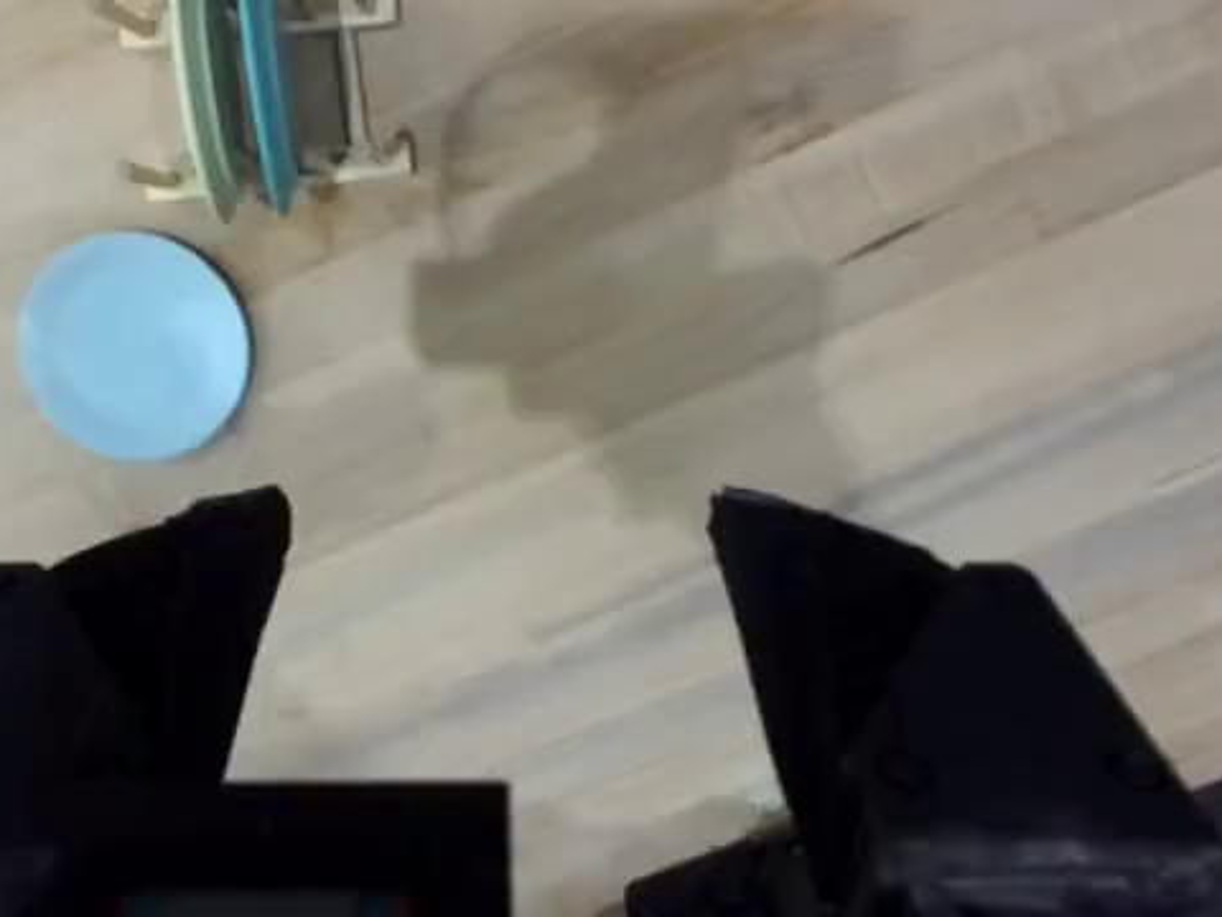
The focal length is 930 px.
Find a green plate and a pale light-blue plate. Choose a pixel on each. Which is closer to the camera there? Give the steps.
Green plate: pixel (212, 39), depth ~ 35.1 cm
Pale light-blue plate: pixel (133, 329), depth ~ 46.3 cm
Depths: 35.1 < 46.3
Closer to the camera: green plate
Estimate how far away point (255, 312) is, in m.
0.464
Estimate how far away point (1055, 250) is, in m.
0.447
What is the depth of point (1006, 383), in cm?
46.1
